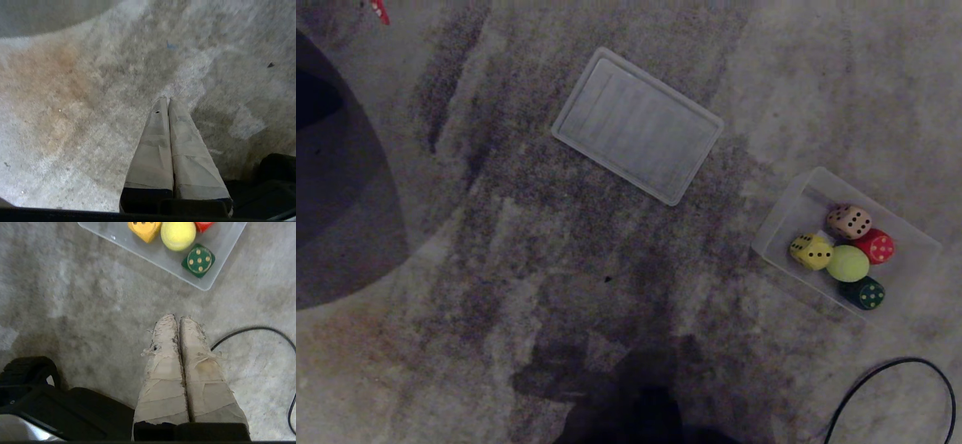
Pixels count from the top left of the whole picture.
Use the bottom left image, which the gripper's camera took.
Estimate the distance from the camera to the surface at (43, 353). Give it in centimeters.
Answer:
52.8 cm.
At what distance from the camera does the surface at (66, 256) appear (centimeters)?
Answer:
45.9 cm.
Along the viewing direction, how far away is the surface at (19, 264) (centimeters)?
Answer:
47.5 cm.
